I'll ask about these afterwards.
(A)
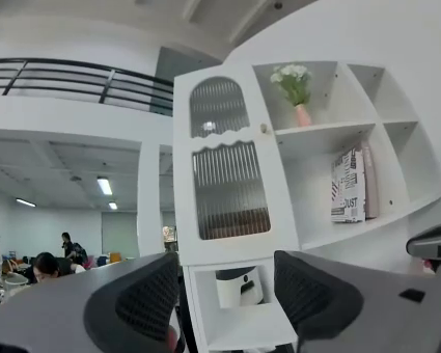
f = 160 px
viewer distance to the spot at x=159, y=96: 7.4 feet.
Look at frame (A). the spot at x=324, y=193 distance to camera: 1.9 feet.
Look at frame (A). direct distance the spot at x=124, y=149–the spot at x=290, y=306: 8.6 feet.
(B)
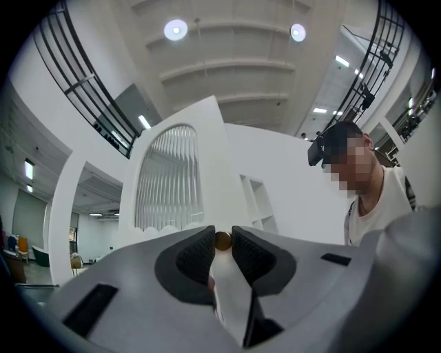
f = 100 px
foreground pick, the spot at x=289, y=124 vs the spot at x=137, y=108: The spot at x=137, y=108.
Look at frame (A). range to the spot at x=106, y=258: 14.8 feet.
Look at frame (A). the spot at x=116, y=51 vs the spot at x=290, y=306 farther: The spot at x=116, y=51.
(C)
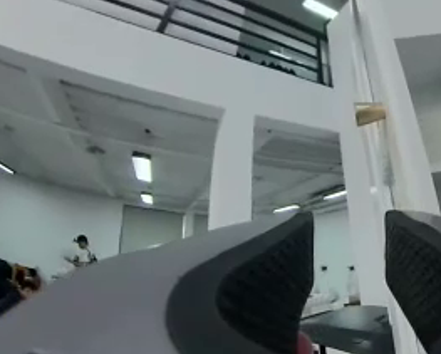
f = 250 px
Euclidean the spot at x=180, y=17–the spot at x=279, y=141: 4.6 feet.
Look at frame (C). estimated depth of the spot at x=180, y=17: 6.7 feet.
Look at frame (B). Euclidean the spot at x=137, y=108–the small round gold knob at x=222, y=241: 12.0 feet.
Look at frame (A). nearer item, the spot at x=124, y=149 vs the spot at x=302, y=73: The spot at x=302, y=73.
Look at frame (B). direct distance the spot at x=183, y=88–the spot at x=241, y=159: 10.7 feet.
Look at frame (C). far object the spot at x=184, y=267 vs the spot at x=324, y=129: The spot at x=324, y=129.
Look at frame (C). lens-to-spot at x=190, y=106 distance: 6.0 feet.
